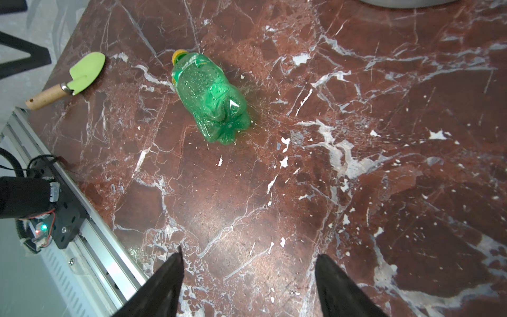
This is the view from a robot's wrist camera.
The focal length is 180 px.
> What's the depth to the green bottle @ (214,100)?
about 179 mm
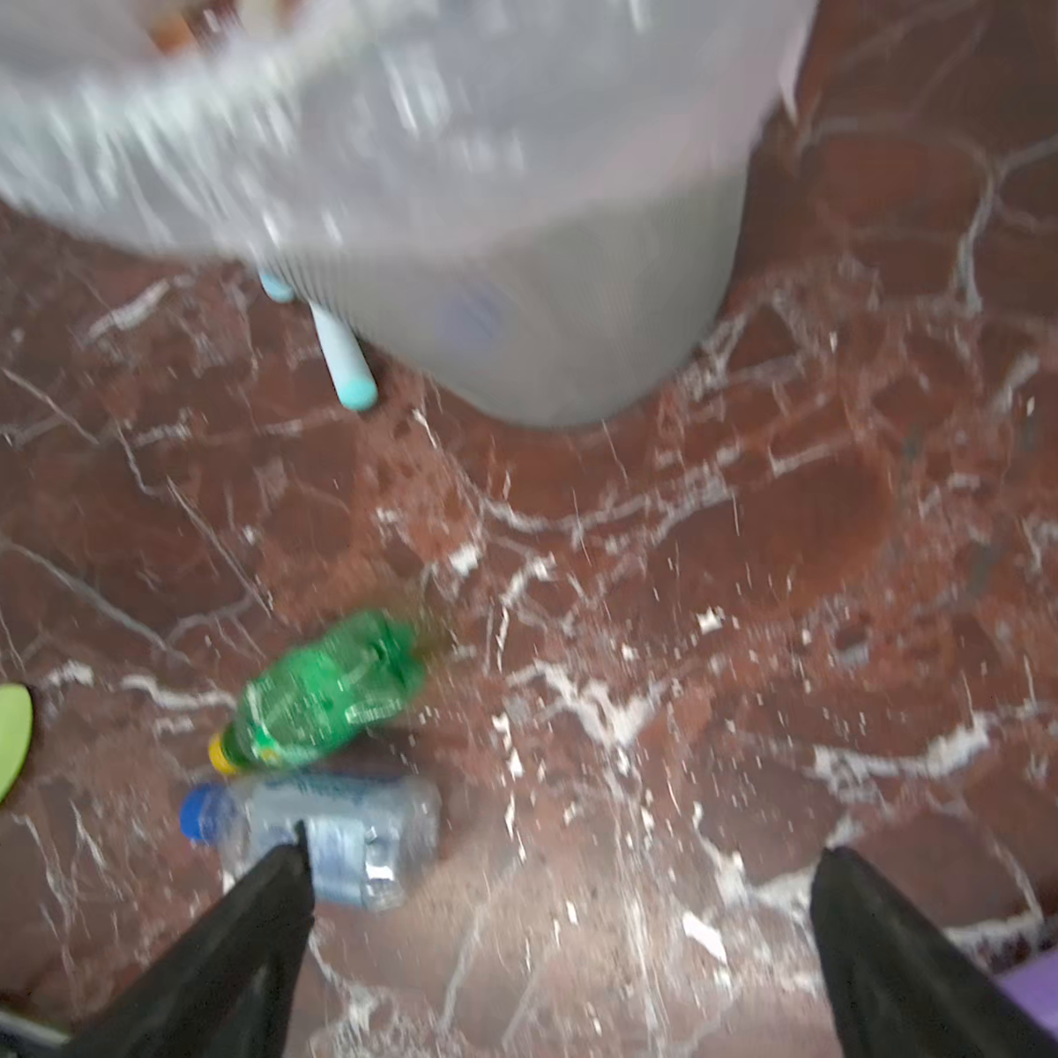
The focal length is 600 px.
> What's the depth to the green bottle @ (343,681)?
about 328 mm
